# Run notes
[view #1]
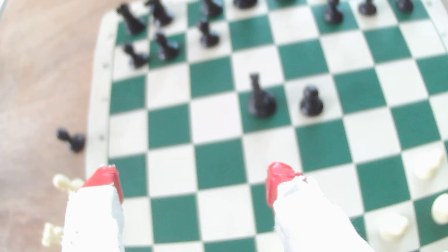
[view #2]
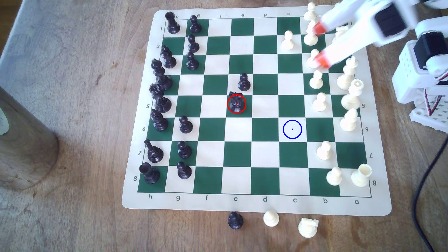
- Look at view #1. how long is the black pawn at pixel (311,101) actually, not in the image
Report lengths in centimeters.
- In the real world, the longest dimension of the black pawn at pixel (311,101) is about 2 cm.
